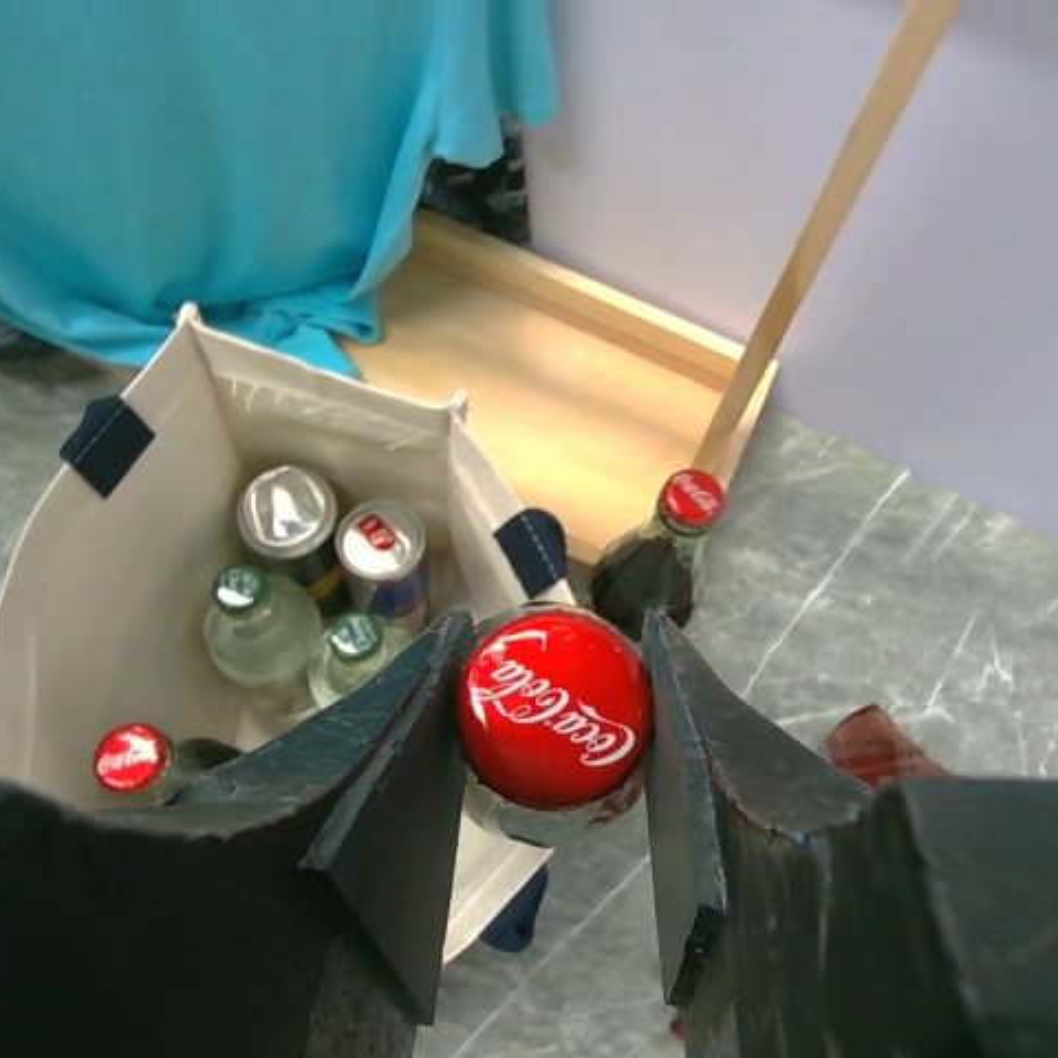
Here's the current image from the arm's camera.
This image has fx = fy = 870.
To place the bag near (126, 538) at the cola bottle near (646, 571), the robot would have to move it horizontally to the right in the image.
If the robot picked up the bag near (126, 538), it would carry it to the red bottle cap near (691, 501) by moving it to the right in the frame.
